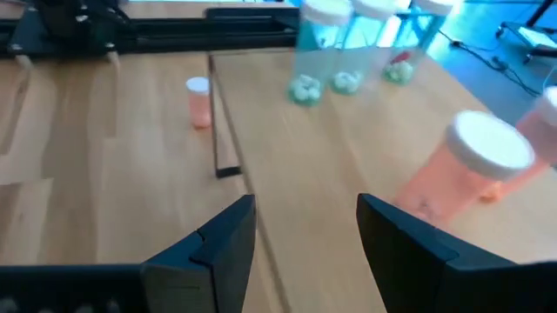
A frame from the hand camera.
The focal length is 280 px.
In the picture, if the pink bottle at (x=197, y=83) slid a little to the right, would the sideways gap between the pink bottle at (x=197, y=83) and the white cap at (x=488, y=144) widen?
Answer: no
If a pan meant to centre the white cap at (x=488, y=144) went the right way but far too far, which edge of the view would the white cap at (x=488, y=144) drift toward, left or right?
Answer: left
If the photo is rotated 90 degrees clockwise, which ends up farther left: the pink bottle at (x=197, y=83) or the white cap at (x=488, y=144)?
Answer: the white cap
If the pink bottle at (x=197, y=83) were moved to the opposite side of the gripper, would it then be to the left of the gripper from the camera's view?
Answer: no
